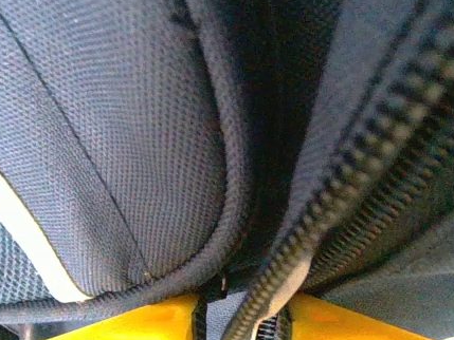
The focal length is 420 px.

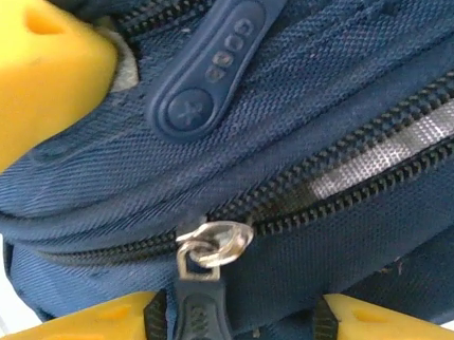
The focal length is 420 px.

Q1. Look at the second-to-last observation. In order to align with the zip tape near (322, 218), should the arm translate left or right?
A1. right

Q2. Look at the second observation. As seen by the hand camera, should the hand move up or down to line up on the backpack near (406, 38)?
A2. up

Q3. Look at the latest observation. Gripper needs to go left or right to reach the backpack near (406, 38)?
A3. right

